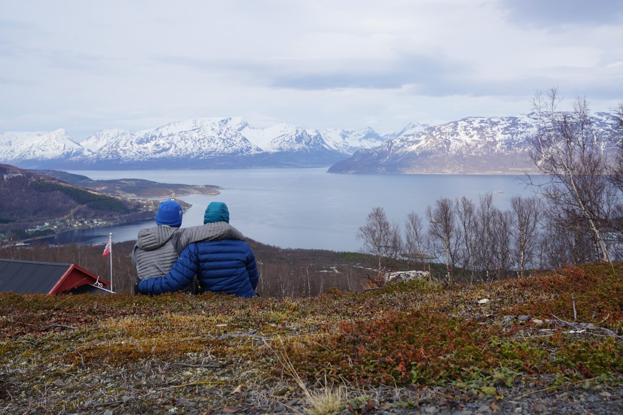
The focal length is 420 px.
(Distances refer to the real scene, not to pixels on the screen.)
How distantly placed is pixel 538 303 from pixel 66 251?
258 ft

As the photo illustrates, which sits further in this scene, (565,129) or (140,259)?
(565,129)

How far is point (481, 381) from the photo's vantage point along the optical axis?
12.0ft

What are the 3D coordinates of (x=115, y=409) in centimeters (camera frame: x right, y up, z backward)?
(-171, -176, -369)

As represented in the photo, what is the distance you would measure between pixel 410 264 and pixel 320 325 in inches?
1807

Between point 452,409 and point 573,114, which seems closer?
point 452,409

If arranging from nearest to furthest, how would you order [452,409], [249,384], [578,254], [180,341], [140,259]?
[452,409], [249,384], [180,341], [140,259], [578,254]

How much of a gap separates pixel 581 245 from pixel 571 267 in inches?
1015

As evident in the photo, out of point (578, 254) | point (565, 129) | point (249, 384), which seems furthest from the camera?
point (578, 254)

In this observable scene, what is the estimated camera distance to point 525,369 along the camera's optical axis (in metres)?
3.90

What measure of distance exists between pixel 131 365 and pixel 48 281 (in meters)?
11.0

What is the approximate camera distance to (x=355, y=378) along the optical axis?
3891mm

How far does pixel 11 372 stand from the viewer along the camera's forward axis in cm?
470

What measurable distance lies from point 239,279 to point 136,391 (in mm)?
4664

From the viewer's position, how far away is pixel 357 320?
19.1 feet

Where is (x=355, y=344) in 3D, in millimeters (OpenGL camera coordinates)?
(478, -1504, -4629)

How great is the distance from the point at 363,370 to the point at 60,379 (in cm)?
314

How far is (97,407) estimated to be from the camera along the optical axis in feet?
12.3

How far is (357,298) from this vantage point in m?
8.77

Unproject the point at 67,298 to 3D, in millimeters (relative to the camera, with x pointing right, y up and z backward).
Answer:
(-5394, -2008, -9359)

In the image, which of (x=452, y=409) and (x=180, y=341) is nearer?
(x=452, y=409)

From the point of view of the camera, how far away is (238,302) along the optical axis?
8.07m

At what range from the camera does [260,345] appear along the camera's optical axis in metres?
5.32
